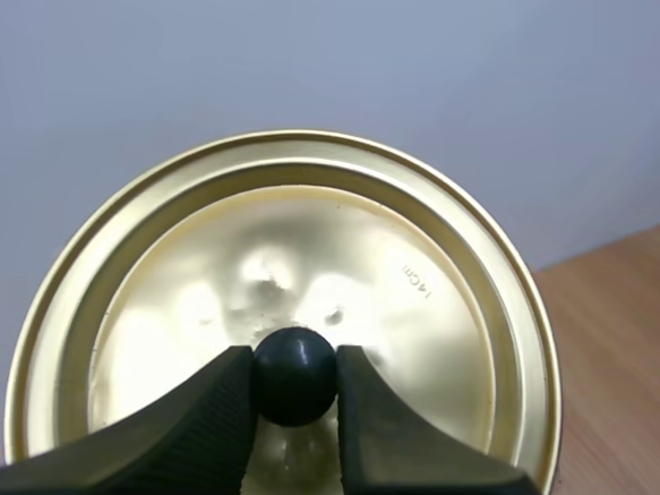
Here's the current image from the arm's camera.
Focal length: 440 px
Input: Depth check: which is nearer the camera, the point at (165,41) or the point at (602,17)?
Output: The point at (165,41).
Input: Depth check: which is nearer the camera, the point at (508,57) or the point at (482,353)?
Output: The point at (482,353).
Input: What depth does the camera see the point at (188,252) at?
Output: 15.6 centimeters.
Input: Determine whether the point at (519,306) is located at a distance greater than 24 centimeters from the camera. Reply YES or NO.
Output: NO.
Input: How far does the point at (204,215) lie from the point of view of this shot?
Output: 16.0 centimeters.
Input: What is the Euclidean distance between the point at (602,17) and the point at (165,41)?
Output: 35.0 centimeters.
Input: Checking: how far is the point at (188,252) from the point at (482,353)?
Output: 10.8 centimeters.
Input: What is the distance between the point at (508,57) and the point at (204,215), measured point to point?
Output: 30.8 centimeters.
